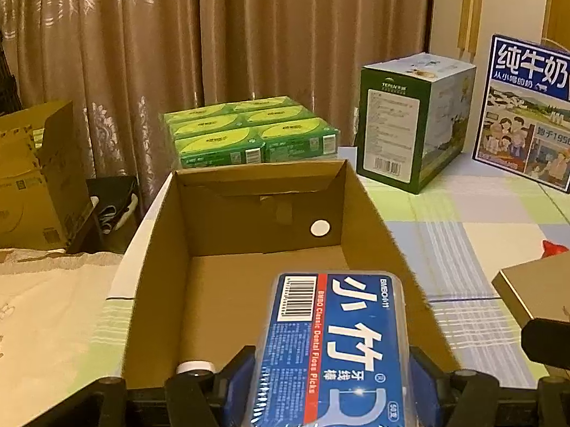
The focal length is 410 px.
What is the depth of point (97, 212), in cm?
139.1
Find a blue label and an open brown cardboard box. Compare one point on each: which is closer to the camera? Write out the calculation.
Blue label: at (336, 361), depth: about 13.2 cm
Open brown cardboard box: at (153, 258), depth: about 33.7 cm
Depths: 13.2 < 33.7
Answer: blue label
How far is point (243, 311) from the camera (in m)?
0.45
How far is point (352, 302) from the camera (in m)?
0.15
